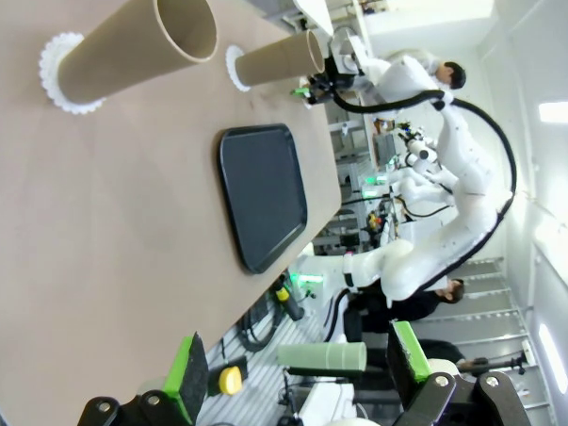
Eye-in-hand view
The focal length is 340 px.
If I'm looking through this camera, how far away is the surface at (132, 294) in centimeters?
=> It's 36 centimetres away.
Can you tell if the surface at (335, 221) is more than 400 centimetres away from the camera?
=> No
In terms of depth, which comes first from the camera: the surface at (515, 219) or the surface at (381, 156)?
=> The surface at (381, 156) is closer.
